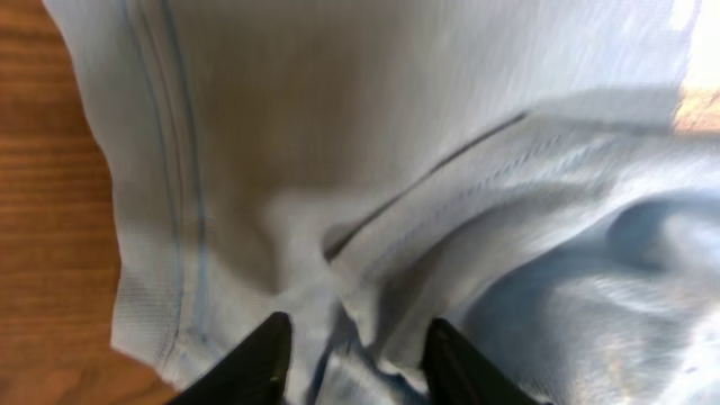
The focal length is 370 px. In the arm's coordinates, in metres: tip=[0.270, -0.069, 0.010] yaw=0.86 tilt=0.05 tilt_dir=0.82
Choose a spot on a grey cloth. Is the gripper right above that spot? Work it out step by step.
Grey cloth: at (323, 128)
Going straight down, the gripper lands at: (354, 268)
Error right in the picture ≈ -0.008 m
Error up in the picture ≈ 0.046 m
Picture right, in the arm's axes = (cos(yaw), sin(yaw)) = (cos(0.86), sin(0.86)) = (0.652, 0.758)
Picture up, in the arm's axes = (-sin(yaw), cos(yaw)) = (-0.758, 0.652)
Move = error right · picture right + error up · picture up = -0.008 · (0.652, 0.758) + 0.046 · (-0.758, 0.652) = (-0.040, 0.024) m
Target = tip + move = (0.270, -0.069) + (-0.040, 0.024) = (0.230, -0.045) m
Distance to move = √((-0.040)² + 0.024²) = 0.047 m
Lined up (within 0.02 m)? 0.047 ≥ 0.02, so no
